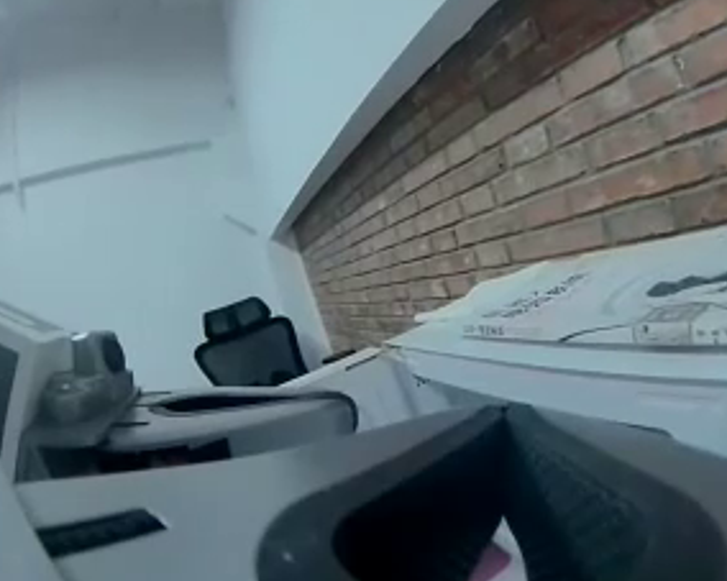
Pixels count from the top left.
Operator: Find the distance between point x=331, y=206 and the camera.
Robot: 1.64 m.
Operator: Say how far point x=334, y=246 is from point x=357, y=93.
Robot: 1.02 m.
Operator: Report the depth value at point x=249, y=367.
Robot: 2.07 m.
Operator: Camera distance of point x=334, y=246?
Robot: 1.80 m.
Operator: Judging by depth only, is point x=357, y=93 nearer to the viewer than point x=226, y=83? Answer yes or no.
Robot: Yes.
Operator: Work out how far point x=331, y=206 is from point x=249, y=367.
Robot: 0.95 m.
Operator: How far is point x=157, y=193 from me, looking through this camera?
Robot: 2.37 m.
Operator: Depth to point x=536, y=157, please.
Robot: 0.57 m.
